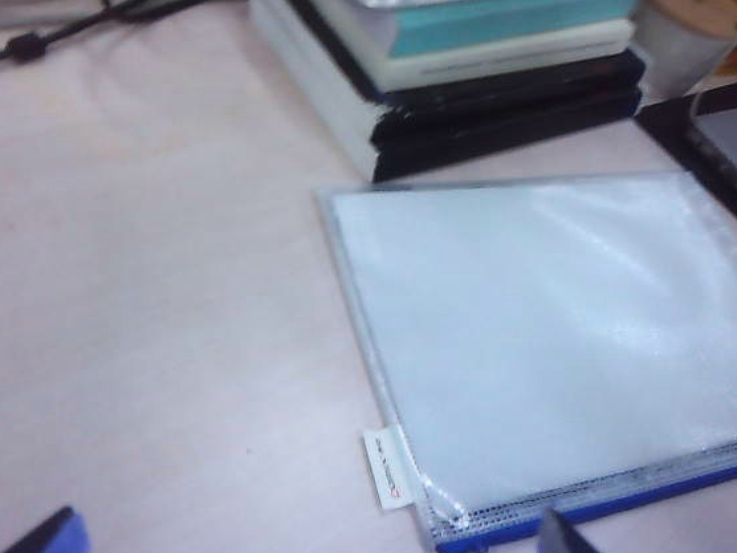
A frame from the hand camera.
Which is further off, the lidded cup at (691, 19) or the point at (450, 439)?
lidded cup at (691, 19)
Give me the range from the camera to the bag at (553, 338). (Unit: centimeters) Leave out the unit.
38.2
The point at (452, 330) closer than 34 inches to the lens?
Yes
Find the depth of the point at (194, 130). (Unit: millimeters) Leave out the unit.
417
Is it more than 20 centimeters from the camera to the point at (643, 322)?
Yes
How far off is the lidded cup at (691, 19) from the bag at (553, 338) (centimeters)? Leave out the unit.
34.4
